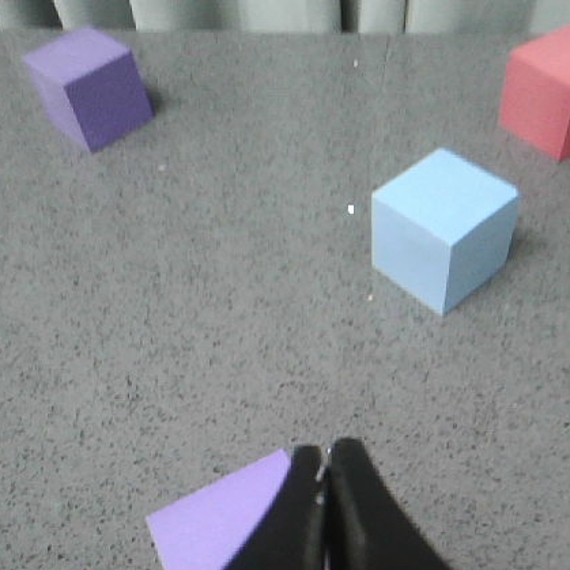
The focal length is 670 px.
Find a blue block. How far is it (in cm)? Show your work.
Location: (445, 216)
Endpoints: (399, 283), (481, 168)
Apparent size = √((481 − 399)² + (283 − 168)²) = 141 px
True size ≈ 8.2 cm
Depth = focal length × true size ÷ apparent size = 670 × 8.2 ÷ 141 = 39.0 cm
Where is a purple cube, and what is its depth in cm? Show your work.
Location: (85, 71)
Endpoints: (47, 109), (136, 65)
Apparent size = √((136 − 47)² + (109 − 65)²) = 99 px
True size ≈ 7.8 cm
Depth = focal length × true size ÷ apparent size = 670 × 7.8 ÷ 99 = 52.8 cm
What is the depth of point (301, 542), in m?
0.08
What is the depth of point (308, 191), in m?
0.47
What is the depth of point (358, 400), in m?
0.36
